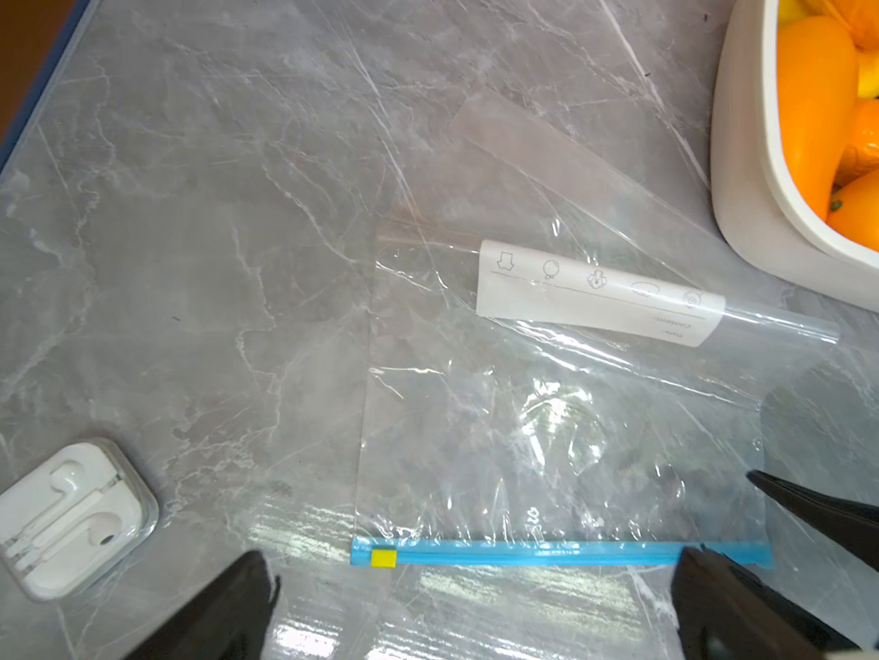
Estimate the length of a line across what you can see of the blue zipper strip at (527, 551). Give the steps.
Actual span ≈ 26.6 cm
Edges: (350, 551), (771, 553)
Span in the image = √((771 - 350)² + (553 - 551)²) = 421 px
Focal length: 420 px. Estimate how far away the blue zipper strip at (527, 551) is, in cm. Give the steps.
Depth = focal length × actual span / span in the image = 420 × 26.6 / 421 = 26.5 cm
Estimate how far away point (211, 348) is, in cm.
24.6
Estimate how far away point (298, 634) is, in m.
0.23
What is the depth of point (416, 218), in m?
0.28
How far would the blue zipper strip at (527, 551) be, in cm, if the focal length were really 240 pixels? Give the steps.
Depth = focal length × actual span / span in the image = 240 × 26.6 / 421 = 15.2 cm
